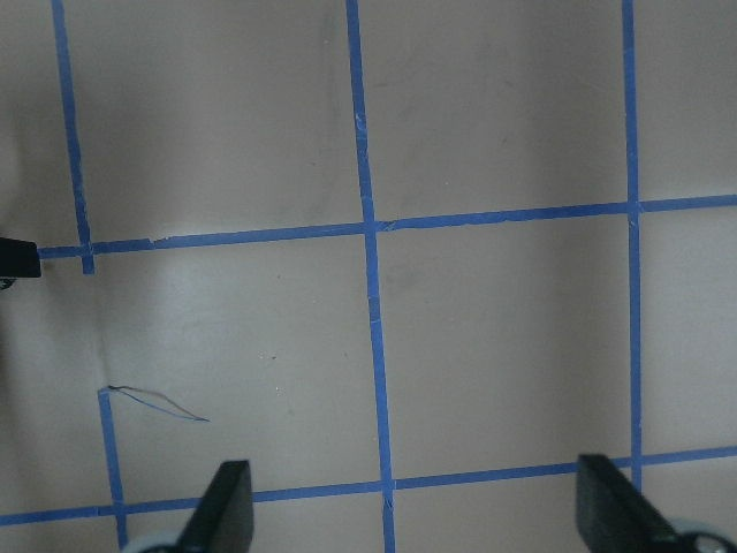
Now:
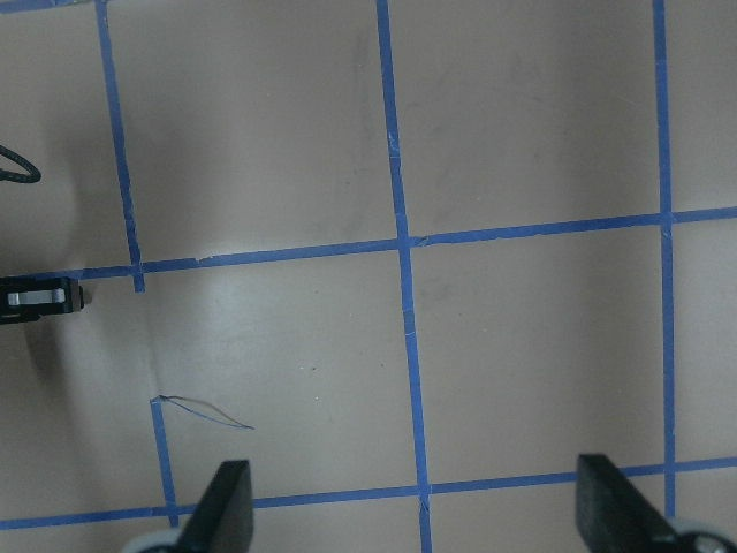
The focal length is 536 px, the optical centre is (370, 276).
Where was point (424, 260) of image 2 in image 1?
[390, 246]
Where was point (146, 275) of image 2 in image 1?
[96, 257]
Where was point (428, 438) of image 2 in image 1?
[393, 431]
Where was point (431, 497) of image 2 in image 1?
[395, 492]
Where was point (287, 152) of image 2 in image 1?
[249, 129]
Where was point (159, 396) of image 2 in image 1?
[107, 386]
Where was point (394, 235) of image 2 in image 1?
[360, 219]
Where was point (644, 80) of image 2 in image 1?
[612, 67]
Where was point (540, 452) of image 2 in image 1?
[507, 445]
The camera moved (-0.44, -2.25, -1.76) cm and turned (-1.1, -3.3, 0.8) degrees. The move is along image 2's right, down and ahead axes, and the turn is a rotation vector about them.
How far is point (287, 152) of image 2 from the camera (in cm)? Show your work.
Match in image 1: (249, 129)
Lens distortion: small
Without the rotation = (249, 129) rotated by (1.1, 3.3, -0.8) degrees = (278, 121)
Disparity in y = 121 - 152 = -31 px
Pixels from centre = 121 - 276 = -155 px
Depth = (focal length * move down - pixels from centre * move ahead) / disparity = (536 * (-2.25) - (-155) * (-1.76)) / (-31) = (-1206 - 272.8) / (-31) = -1478.8 / (-31) = 47.7 cm
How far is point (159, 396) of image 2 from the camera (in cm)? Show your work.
Match in image 1: (107, 386)
Lens distortion: small
Without the rotation = (107, 386) rotated by (1.1, 3.3, -0.8) degrees = (147, 376)
Disparity in y = 376 - 396 = -20 px
Pixels from centre = 376 - 276 = 100 px
Depth = (focal length * move down - pixels from centre * move ahead) / disparity = (536 * (-2.25) - 100 * (-1.76)) / (-20) = (-1206 - (-176)) / (-20) = -1030 / (-20) = 51.5 cm
